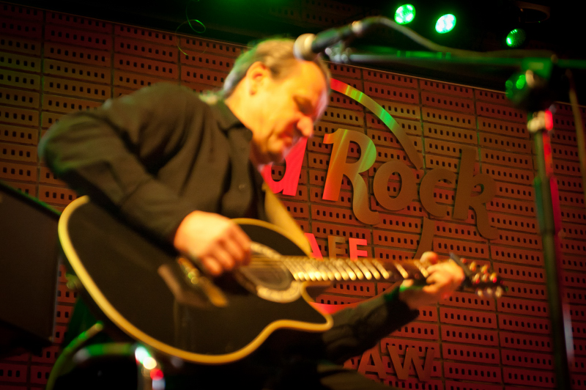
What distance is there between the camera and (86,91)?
398 centimetres

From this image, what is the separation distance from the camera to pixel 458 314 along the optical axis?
4492 millimetres

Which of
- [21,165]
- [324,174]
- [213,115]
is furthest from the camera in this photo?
[324,174]

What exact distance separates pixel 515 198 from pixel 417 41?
3.40 m

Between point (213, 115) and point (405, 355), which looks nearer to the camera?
point (213, 115)

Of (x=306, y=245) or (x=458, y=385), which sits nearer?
(x=306, y=245)

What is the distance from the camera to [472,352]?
4.44 m

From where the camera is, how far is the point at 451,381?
4320mm

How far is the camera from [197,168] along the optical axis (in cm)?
211

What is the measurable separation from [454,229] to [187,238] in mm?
3253

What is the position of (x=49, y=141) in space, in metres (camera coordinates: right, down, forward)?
(-0.70, -0.15, 1.89)

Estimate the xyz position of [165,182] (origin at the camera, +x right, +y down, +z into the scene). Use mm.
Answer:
(-399, -38, 2045)

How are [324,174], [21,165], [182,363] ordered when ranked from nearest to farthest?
[182,363], [21,165], [324,174]

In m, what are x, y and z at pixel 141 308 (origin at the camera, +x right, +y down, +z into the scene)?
(-0.39, 0.29, 1.66)

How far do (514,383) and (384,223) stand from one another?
1.40 metres

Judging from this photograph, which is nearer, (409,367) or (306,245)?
(306,245)

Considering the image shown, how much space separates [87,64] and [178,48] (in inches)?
23.7

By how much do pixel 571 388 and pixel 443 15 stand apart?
3.65m

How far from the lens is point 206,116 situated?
2234 millimetres

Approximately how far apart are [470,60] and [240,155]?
2.85 ft

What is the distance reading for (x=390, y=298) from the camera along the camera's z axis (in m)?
2.41

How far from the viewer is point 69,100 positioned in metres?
3.93

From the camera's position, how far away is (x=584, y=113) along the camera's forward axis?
213 inches
